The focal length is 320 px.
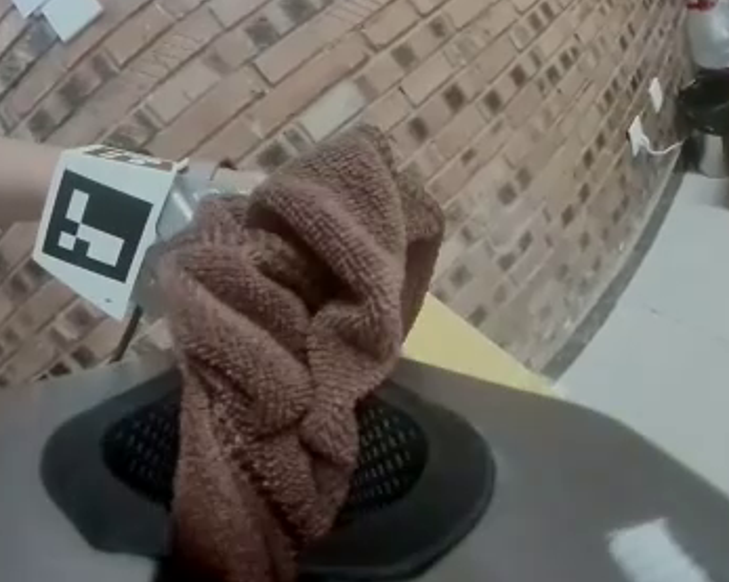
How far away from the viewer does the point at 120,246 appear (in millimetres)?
135

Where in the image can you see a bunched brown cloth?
[295, 293]

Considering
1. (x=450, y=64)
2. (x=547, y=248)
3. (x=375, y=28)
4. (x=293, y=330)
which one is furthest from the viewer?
(x=547, y=248)

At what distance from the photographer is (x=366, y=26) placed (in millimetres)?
429

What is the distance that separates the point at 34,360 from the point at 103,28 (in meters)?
0.661

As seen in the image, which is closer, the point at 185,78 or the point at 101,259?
the point at 101,259

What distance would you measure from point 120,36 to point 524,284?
3.238 feet

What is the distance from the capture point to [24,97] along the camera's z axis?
25.4 centimetres

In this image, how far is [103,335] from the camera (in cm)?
47.7

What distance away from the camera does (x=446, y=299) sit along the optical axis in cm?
71.2

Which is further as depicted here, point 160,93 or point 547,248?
point 547,248

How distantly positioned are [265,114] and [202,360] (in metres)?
0.478

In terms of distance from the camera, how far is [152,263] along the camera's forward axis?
15.0 centimetres

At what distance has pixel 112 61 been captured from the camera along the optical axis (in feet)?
0.973

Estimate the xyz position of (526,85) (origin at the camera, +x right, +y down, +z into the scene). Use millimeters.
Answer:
(385, -415, 599)

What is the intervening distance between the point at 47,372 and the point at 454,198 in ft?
2.959

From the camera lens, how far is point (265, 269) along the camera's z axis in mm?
71

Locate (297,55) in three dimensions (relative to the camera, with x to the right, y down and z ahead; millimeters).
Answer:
(-91, -373, 408)
